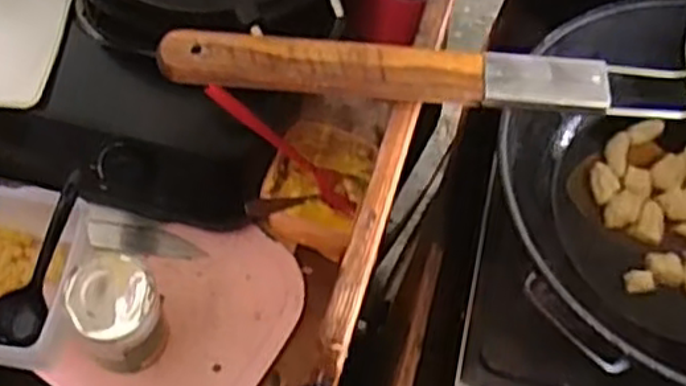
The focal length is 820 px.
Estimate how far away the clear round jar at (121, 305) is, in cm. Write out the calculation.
Edges: (116, 253), (117, 372)
Actual size ≈ 10.0 cm
Size in the image = √((117 - 116)² + (372 - 253)²) = 119 px
Depth = focal length · actual size / size in the image = 820 · 10.0 / 119 = 68.9 cm
